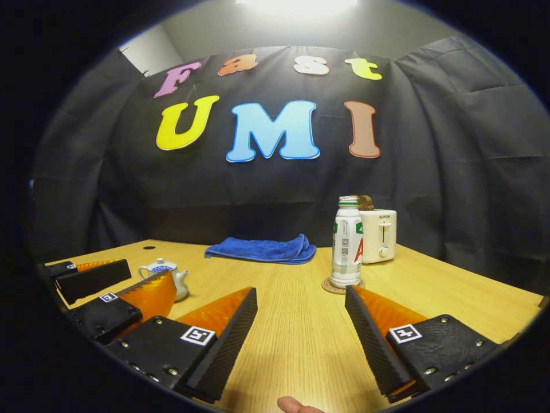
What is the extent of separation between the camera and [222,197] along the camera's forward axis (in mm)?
689

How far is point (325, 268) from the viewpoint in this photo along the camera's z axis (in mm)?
453

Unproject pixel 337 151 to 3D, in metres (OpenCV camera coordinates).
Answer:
(0.236, -0.244, 0.652)

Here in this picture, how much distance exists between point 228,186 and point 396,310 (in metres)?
0.67

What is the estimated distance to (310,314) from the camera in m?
0.24

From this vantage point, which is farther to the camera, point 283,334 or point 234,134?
point 234,134

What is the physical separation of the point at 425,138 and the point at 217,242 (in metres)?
1.09

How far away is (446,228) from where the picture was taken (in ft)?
1.70

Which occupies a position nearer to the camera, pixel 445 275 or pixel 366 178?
pixel 445 275

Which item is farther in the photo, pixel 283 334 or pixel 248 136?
pixel 248 136

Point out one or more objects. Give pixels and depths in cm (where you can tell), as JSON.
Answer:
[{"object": "water bottle", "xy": [346, 249]}, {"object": "teapot", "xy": [181, 285], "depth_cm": 27.6}, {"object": "wooden table", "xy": [299, 345], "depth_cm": 16.3}, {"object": "round coaster", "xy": [342, 286]}, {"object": "white toaster", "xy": [378, 235], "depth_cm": 42.4}]

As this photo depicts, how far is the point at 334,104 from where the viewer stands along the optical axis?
2.134 feet

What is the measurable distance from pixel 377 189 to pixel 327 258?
391 millimetres

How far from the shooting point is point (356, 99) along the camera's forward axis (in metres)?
0.65

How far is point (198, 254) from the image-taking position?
0.58 meters

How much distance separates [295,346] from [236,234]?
0.58m

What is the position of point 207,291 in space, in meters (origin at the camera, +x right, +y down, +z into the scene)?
(-0.144, 0.192, 0.319)

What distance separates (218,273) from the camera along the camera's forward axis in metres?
0.42
